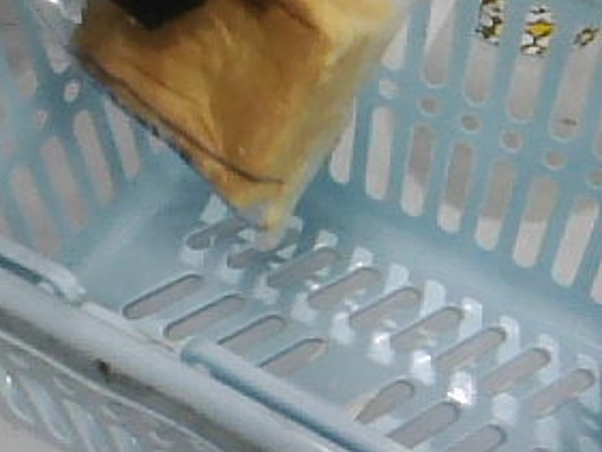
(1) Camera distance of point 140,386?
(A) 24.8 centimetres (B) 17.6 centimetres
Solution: A
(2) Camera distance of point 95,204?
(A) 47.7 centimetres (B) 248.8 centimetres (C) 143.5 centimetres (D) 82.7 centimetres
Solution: A
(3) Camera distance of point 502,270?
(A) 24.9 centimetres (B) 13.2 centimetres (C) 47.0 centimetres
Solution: C
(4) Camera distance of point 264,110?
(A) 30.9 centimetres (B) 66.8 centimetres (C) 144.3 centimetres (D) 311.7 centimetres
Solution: A
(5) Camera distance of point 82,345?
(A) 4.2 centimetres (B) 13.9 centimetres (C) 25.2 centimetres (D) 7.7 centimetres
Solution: C
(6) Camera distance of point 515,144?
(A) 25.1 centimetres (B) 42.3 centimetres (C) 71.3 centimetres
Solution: B
